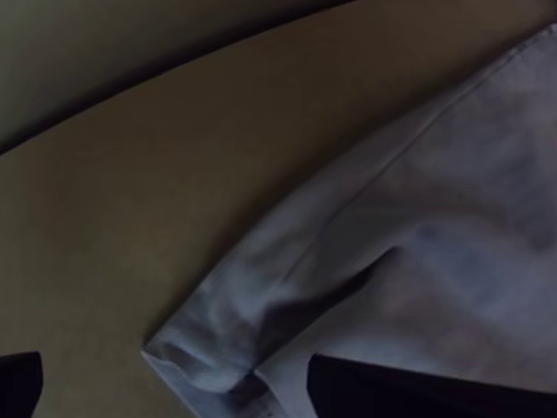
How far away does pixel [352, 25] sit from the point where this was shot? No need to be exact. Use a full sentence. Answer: The z-distance from the camera to pixel [352, 25] is 0.22 metres.
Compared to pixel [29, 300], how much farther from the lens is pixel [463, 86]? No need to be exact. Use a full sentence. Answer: Relative to the camera, pixel [463, 86] is deeper than pixel [29, 300] by 0.08 metres.
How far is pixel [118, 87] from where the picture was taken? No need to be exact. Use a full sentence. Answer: Pixel [118, 87] is at a depth of 0.21 metres.
